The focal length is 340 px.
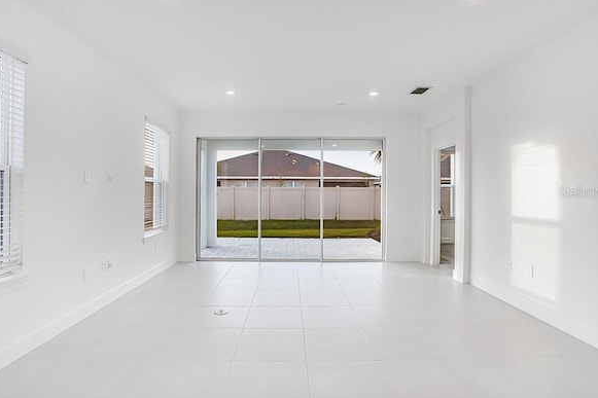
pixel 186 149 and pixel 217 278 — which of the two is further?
pixel 186 149

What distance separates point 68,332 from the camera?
2932mm

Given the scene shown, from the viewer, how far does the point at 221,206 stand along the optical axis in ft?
21.8

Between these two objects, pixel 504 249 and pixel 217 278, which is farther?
pixel 217 278

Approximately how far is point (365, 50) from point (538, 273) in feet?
9.33

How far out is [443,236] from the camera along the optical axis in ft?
26.1

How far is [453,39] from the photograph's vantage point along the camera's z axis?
3.20 m

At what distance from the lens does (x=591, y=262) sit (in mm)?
2881

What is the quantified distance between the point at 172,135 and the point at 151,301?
3024mm

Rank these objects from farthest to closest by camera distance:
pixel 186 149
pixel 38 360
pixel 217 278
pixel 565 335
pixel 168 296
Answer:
pixel 186 149, pixel 217 278, pixel 168 296, pixel 565 335, pixel 38 360

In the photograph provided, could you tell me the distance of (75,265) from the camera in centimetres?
316

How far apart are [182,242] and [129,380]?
4.00 meters

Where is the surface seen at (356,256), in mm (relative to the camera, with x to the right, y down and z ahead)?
(1108, 1106, 6575)

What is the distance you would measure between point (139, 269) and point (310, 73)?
3.40 meters

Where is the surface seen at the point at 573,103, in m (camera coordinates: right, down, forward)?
(2.42, -0.85, 3.02)

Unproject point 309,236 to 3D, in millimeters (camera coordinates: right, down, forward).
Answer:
(207, 753, 6945)

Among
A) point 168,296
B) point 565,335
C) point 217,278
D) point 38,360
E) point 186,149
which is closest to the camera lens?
point 38,360

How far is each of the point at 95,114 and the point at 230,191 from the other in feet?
10.7

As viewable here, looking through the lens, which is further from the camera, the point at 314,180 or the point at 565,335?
the point at 314,180

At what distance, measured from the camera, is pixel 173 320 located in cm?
327

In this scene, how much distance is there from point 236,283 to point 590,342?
3.73 meters

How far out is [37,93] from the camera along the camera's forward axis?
268 centimetres

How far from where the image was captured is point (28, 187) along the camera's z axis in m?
2.60
